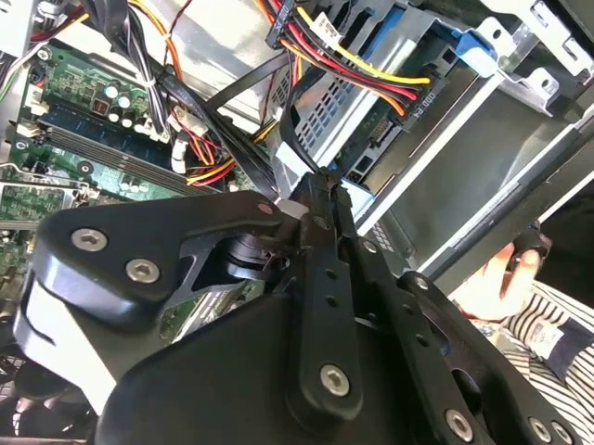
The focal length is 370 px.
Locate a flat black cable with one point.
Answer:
(289, 139)

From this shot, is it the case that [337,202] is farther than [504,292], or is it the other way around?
[504,292]

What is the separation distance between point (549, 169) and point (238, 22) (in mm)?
216

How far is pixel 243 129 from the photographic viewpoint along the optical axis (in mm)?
300

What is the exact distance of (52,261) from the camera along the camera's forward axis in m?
0.065

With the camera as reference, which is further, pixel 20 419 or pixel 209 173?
pixel 20 419

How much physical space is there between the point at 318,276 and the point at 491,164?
162mm

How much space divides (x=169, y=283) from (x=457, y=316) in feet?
0.268

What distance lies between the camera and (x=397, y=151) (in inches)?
6.63

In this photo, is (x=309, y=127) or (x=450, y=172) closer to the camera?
(x=309, y=127)

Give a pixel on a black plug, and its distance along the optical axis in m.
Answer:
[419, 101], 0.144 m

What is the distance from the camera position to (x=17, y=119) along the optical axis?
24.5cm

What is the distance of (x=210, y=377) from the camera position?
0.061 meters

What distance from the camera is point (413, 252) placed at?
23.8 cm

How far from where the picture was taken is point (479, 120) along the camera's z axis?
8.75 inches

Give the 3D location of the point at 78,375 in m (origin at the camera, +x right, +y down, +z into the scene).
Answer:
(-0.040, 0.029, 0.067)

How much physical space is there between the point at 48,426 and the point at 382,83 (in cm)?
33.0

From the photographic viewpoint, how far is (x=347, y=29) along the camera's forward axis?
0.662ft

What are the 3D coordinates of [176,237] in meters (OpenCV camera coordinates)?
(-0.027, 0.004, 0.083)
